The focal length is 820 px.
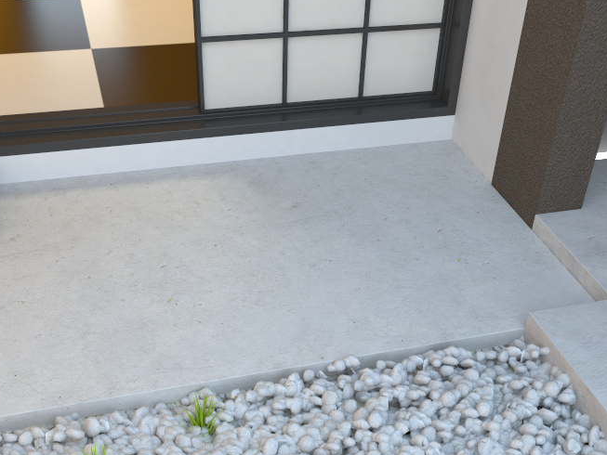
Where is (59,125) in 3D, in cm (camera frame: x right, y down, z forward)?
(-85, -35, 294)

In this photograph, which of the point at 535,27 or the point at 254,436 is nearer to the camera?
the point at 254,436

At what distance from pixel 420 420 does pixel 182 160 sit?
1462 millimetres

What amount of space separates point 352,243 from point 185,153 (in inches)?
29.9

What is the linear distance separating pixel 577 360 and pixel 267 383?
2.68ft

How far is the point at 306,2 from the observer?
296 cm

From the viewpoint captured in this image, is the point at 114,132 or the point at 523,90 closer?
the point at 523,90

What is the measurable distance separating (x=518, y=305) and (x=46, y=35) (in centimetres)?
241

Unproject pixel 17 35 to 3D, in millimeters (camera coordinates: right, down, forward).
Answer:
(-1229, -816, 3682)

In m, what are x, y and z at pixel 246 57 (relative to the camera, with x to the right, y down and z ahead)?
(-0.20, -0.60, 3.01)

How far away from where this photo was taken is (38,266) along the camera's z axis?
2492 millimetres

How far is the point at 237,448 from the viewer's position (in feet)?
6.28

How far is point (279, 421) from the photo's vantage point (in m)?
2.02

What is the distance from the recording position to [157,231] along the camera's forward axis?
267 centimetres

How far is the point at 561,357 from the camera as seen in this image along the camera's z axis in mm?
2136

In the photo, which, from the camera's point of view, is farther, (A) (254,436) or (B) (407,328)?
(B) (407,328)

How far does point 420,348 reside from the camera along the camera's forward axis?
2.24 m

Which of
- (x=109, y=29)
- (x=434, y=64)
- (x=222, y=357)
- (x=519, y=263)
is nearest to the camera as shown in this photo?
(x=222, y=357)

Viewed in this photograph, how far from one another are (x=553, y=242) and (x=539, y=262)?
9 cm

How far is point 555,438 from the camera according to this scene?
202 cm

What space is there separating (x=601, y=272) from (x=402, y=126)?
1052 millimetres

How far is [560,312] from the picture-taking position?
7.50 feet

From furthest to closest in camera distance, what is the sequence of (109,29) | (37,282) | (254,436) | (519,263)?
(109,29) → (519,263) → (37,282) → (254,436)
